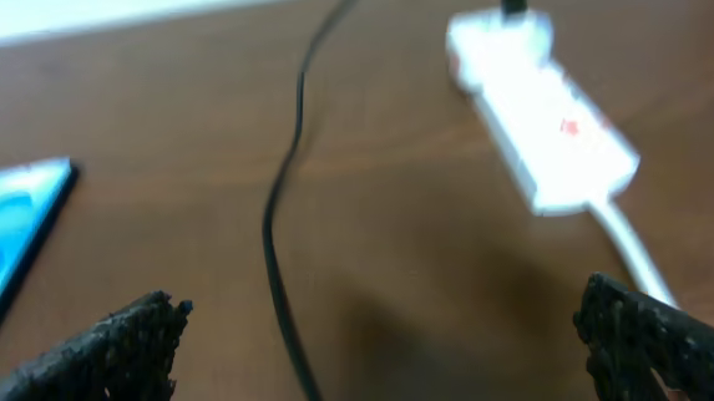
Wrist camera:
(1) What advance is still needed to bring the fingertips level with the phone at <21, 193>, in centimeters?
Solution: 19.4 cm.
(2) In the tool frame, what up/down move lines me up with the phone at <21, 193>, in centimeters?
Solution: 6.6 cm down.
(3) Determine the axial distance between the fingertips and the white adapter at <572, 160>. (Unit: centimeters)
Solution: 14.7 cm.
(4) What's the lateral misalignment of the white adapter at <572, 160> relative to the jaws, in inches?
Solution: 4.8 in to the right.
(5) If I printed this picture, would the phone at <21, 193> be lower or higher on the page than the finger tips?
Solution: Higher.
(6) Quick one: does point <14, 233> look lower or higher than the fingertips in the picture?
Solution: Higher.
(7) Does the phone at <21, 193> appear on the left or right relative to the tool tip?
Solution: Left.
